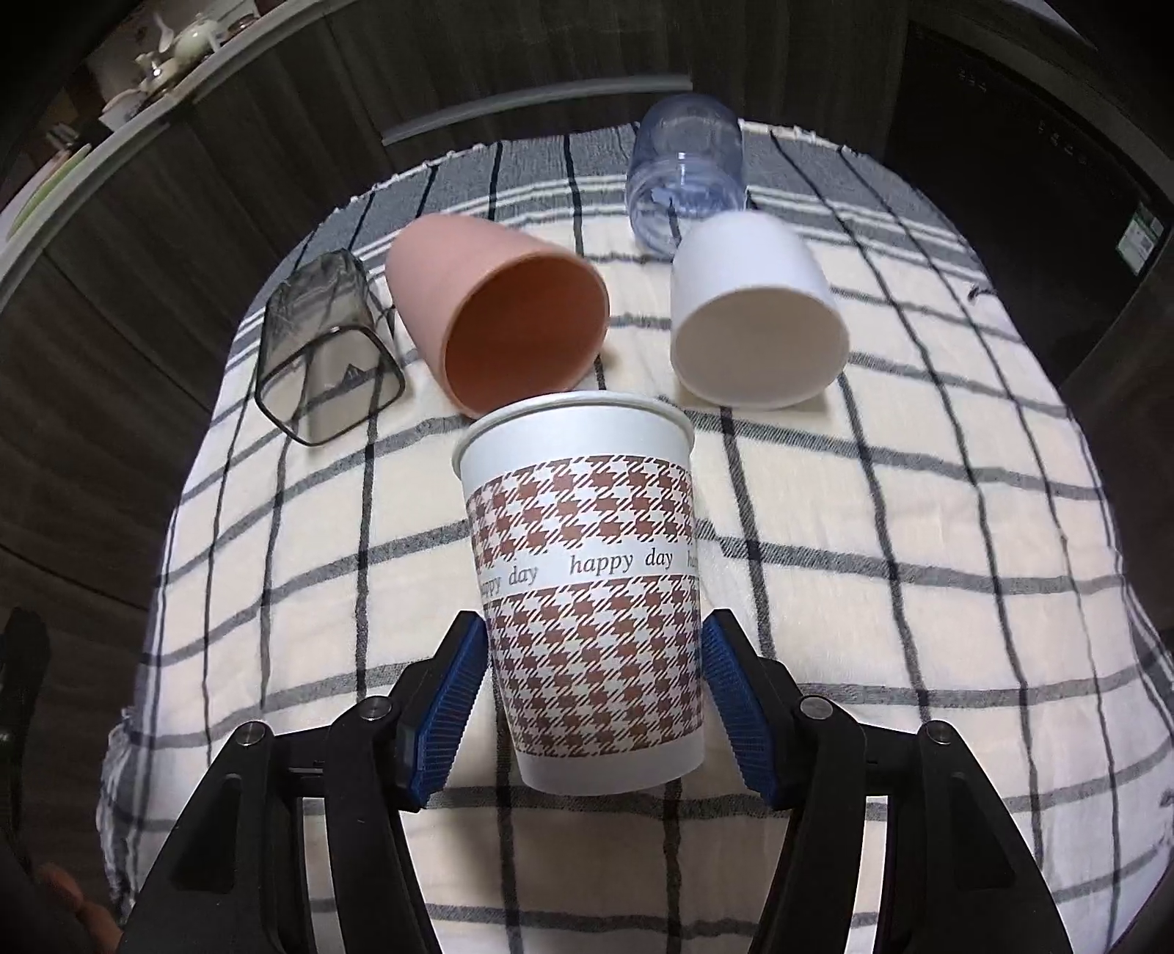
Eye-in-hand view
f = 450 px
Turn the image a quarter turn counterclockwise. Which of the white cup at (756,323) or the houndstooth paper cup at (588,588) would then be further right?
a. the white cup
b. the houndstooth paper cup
b. the houndstooth paper cup
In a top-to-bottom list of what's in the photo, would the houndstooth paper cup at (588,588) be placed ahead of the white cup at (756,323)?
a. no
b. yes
a. no
